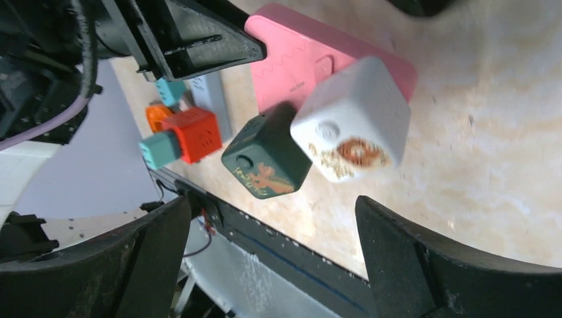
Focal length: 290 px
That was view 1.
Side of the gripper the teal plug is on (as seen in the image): left
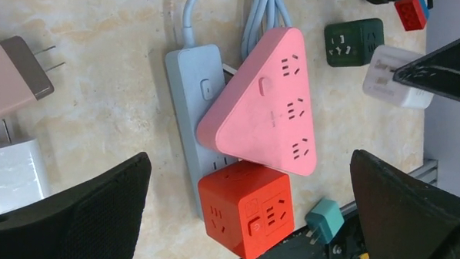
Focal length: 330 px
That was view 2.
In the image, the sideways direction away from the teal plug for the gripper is left.
